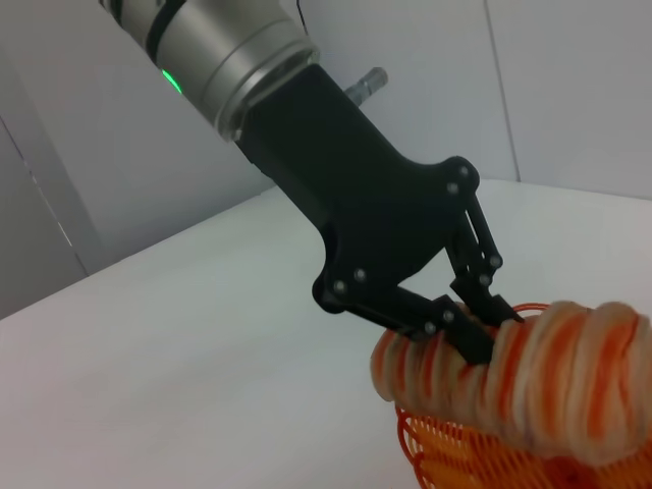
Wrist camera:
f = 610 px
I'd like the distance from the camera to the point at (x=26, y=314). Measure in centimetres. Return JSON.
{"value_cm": 81.8}
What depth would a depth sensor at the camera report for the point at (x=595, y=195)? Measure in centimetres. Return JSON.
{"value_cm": 59.0}
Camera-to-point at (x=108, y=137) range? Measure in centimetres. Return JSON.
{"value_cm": 87.9}
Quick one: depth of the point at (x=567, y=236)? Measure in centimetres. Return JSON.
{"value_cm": 53.4}
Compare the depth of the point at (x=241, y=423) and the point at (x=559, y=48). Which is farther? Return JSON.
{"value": "point at (x=559, y=48)"}
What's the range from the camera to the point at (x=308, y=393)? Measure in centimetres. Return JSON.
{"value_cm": 45.1}
